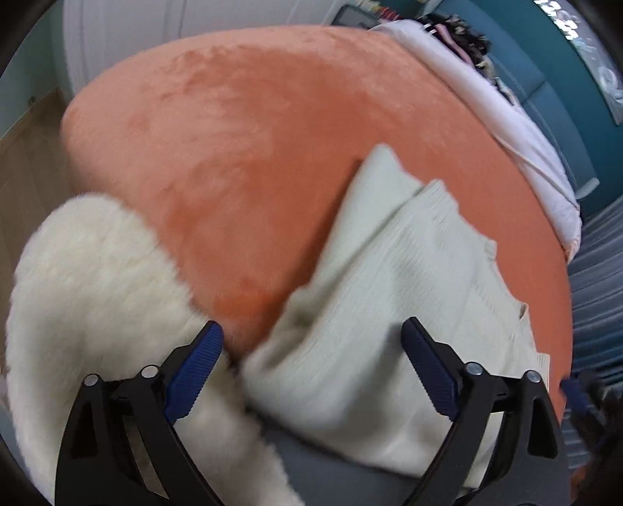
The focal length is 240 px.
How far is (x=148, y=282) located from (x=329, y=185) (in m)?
0.149

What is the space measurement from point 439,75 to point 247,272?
995 mm

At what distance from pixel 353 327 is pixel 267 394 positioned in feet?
0.185

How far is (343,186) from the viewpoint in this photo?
193 mm

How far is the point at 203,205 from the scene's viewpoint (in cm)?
13.9

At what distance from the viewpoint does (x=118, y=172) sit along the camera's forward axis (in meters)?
0.120

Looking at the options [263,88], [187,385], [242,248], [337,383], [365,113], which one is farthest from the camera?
[365,113]

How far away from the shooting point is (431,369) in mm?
84

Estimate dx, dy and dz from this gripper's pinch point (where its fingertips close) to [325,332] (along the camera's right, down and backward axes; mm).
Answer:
(7, 3, 17)

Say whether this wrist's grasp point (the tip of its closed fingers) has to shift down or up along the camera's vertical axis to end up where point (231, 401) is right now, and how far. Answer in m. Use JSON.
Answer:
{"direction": "down", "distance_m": 0.044}

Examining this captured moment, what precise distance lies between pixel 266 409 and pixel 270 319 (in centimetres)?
5.2

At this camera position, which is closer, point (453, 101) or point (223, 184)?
point (223, 184)

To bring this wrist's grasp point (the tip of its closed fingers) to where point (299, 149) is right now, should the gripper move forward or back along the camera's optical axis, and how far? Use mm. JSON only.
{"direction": "forward", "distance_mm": 57}

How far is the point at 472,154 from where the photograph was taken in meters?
0.413

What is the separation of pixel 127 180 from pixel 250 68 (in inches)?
7.65

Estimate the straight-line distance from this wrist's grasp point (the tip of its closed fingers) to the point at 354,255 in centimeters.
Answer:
4.7

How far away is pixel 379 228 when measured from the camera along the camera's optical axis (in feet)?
0.531

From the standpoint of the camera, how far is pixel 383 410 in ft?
0.369

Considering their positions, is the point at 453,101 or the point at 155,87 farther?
the point at 453,101

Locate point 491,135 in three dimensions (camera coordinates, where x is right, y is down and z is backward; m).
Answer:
(0.736, -0.494, -0.680)

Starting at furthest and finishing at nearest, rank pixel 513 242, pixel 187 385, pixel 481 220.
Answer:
1. pixel 513 242
2. pixel 481 220
3. pixel 187 385

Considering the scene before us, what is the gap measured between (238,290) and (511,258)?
1.489 ft

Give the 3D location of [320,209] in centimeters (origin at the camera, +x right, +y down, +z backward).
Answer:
(0.7, -3.4, -17.4)

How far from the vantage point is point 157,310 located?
10.7 cm

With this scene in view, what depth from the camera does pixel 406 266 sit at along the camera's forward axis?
15.0cm

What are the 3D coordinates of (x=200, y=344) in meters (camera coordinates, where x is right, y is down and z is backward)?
(-0.048, 0.038, -0.090)

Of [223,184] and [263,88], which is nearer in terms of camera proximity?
[223,184]
